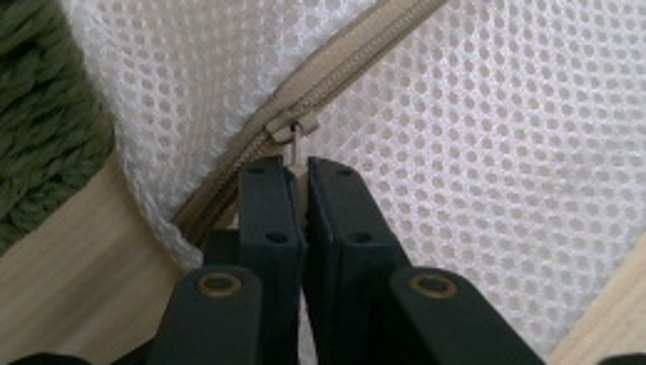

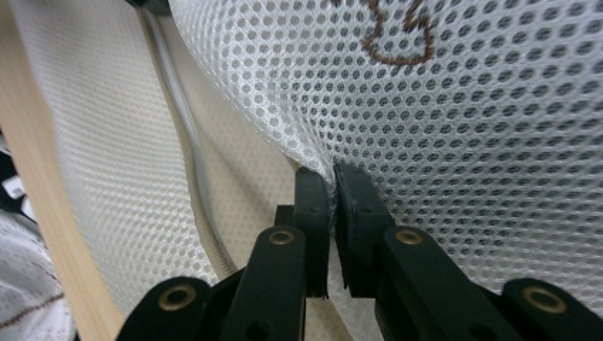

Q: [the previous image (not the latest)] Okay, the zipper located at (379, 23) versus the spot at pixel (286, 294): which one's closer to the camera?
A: the spot at pixel (286, 294)
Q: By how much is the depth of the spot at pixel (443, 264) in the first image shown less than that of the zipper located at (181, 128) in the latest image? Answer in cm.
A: 3.9 centimeters
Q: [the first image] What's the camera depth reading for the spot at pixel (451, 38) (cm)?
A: ~13.6 centimeters
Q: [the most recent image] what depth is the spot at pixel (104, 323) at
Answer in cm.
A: ~15.6 centimeters
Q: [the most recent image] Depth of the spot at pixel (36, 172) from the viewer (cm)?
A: ~17.9 centimeters
